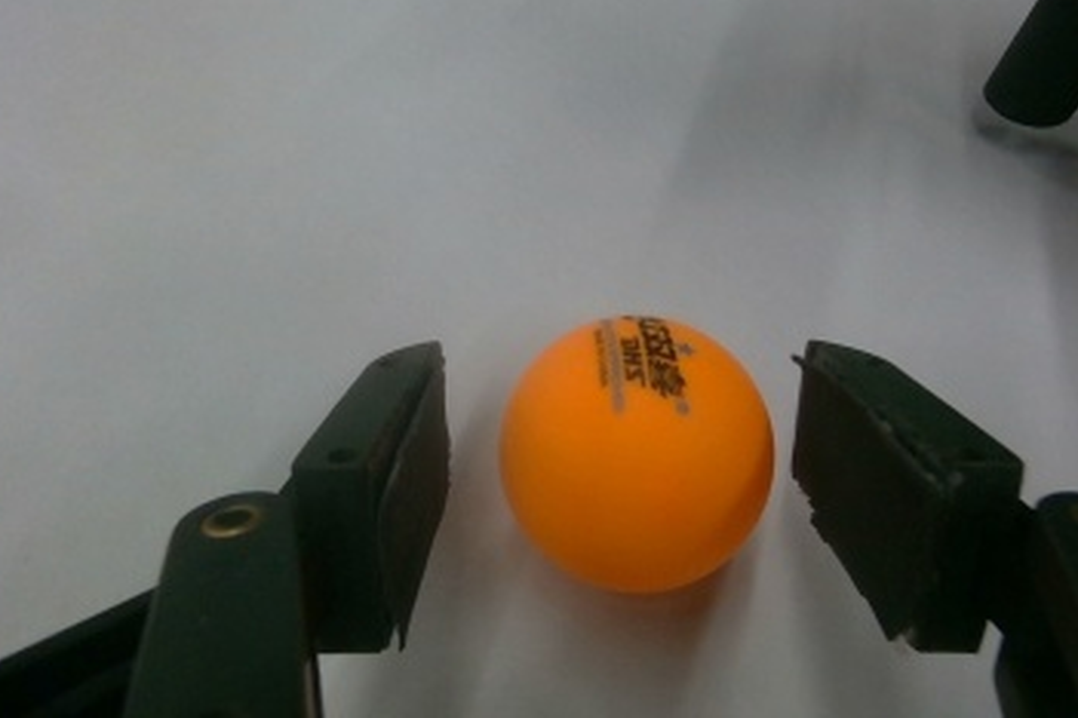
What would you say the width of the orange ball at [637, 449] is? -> 3.7 centimeters
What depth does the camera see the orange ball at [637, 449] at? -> 8.2 centimeters
